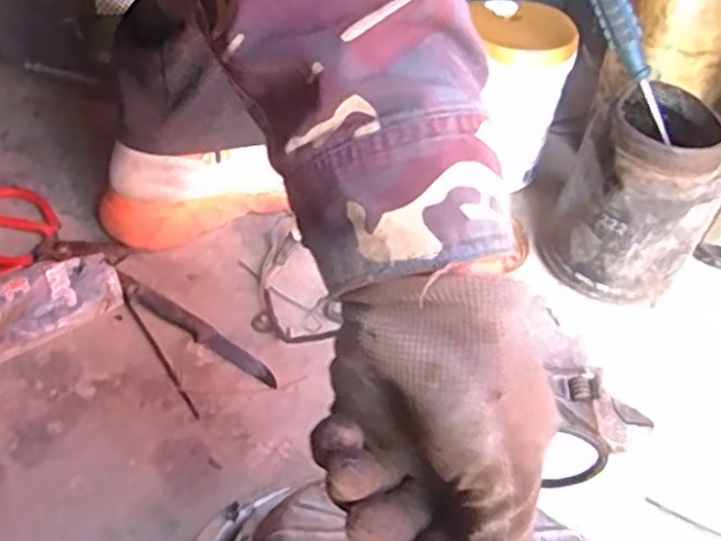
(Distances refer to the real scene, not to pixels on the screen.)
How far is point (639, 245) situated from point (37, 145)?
2.071 feet

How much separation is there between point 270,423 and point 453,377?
367mm

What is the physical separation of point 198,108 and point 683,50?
48.2 cm

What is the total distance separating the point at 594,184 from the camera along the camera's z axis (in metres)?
0.654

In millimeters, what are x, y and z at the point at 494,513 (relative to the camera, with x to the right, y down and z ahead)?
(48, 88, 266)

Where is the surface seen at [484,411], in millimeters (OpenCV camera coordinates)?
(43, 49, 256)

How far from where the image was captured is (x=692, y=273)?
76.4 cm

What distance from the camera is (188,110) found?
24.85 inches

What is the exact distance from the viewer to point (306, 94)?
28.2cm

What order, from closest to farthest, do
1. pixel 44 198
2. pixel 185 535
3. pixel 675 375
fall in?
1. pixel 185 535
2. pixel 675 375
3. pixel 44 198

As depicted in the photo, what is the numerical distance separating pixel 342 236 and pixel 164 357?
1.298 feet

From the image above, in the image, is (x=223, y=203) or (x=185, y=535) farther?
(x=223, y=203)

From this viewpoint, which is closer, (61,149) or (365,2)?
(365,2)

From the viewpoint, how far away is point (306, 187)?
11.85 inches

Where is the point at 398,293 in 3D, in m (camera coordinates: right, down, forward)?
(0.014, 0.008, 0.264)

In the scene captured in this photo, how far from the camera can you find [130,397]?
600 mm

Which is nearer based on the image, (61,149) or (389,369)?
(389,369)

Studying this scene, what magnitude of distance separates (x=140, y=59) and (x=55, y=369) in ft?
0.871

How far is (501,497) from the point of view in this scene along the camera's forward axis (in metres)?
0.263

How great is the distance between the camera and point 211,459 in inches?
22.43

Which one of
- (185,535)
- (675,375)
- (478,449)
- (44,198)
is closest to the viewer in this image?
(478,449)

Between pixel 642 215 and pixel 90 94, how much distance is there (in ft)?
2.094

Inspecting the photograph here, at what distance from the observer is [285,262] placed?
723mm
